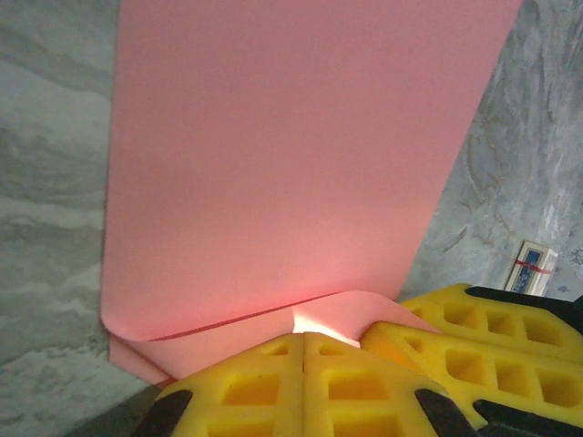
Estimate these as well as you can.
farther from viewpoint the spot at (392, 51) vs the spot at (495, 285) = spot at (495, 285)
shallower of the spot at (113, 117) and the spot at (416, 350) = spot at (113, 117)
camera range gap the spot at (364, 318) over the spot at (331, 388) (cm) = 4.0
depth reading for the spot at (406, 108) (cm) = 10.0
